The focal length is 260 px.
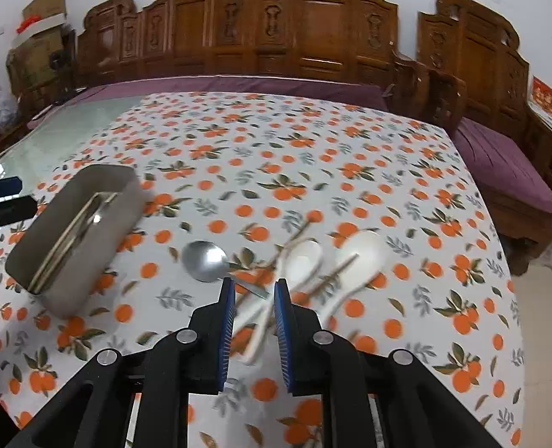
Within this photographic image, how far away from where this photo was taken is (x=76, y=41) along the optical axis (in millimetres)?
1163

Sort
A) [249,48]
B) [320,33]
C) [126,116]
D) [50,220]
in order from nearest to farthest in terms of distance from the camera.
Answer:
[50,220] → [126,116] → [320,33] → [249,48]

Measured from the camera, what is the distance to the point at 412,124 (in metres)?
0.54

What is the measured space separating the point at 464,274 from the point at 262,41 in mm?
1270

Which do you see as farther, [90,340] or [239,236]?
[239,236]

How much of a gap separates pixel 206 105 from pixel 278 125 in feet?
0.70

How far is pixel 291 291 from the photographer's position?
250 mm

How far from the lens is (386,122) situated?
53.4 centimetres

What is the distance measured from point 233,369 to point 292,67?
125.4 centimetres

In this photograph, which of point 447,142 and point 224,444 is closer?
point 224,444

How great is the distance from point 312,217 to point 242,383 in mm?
206

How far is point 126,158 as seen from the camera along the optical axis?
41.7 centimetres

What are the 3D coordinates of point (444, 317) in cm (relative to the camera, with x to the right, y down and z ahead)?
(18.3, 10.0, 22.5)

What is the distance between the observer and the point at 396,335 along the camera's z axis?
21.6cm

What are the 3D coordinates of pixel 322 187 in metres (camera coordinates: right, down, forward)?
(0.066, -0.051, 0.360)

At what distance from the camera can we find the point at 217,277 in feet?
0.84

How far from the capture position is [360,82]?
1.04 metres
